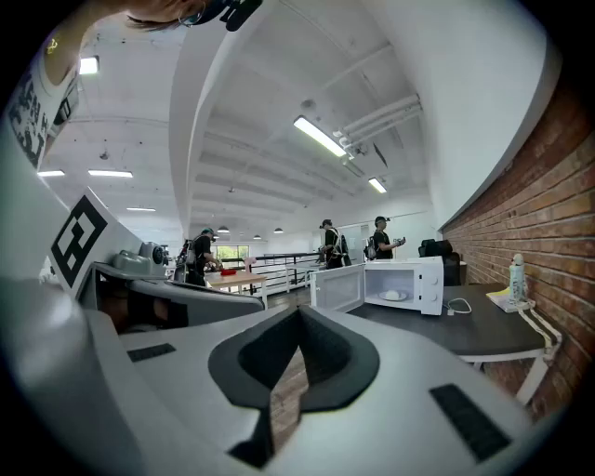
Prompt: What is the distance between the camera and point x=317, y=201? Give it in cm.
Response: 612.3

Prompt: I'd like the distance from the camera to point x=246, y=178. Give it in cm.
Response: 399.0

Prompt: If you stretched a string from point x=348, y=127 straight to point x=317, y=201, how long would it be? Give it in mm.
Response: 4446

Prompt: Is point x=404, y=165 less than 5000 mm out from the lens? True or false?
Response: True

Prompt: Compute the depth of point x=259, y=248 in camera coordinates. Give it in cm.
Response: 562.8

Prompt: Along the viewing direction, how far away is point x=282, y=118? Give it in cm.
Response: 198.5

